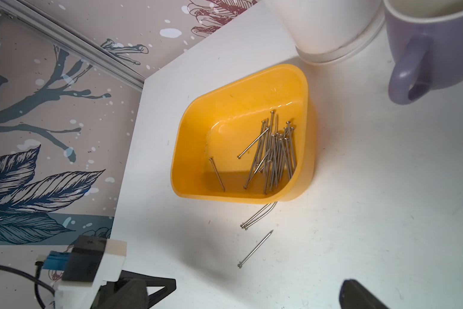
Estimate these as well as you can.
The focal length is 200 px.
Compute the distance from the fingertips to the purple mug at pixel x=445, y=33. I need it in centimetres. 19.5
